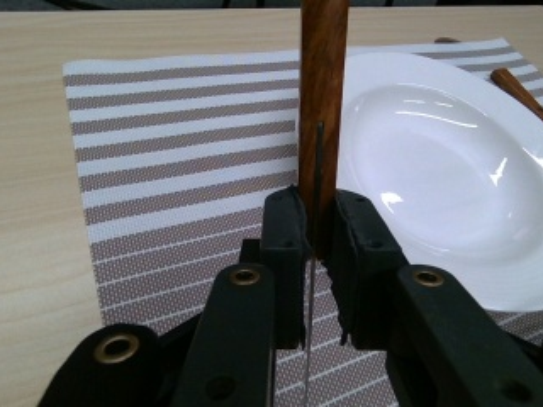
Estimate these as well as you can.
Operator: Estimate the distance from the camera to the plate near x=469, y=178.
Options: 55.5 centimeters | 26.7 centimeters
Robot: 26.7 centimeters
Operator: How far does the camera sit from the placemat near x=180, y=160?
Options: 5.6 centimeters | 14.8 centimeters | 24.0 centimeters | 9.1 centimeters
Robot: 24.0 centimeters
Operator: Am I right that the surface at x=201, y=131 is closer to the camera than the surface at x=83, y=331, or not?
Options: No | Yes
Robot: No
Operator: From the camera's point of view, is the surface at x=182, y=26 more than 57 centimeters away?
Options: Yes | No
Robot: No
Operator: In terms of distance to the camera, which is greater: the surface at x=353, y=33 or the surface at x=17, y=95?
Options: the surface at x=17, y=95 | the surface at x=353, y=33
Robot: the surface at x=353, y=33
Operator: From where this photo was taken, how far away is the surface at x=9, y=117?
Options: 23.6 centimeters | 38.7 centimeters
Robot: 23.6 centimeters
Operator: Please determine how far apart the plate near x=469, y=178 and the placemat near x=180, y=160 are.
Options: 14.8 centimeters | 10.5 centimeters | 20.7 centimeters | 7.5 centimeters
Robot: 20.7 centimeters
Operator: distance between the surface at x=182, y=26 and the surface at x=182, y=255?
Options: 21.7 centimeters | 41.3 centimeters | 78.8 centimeters
Robot: 21.7 centimeters
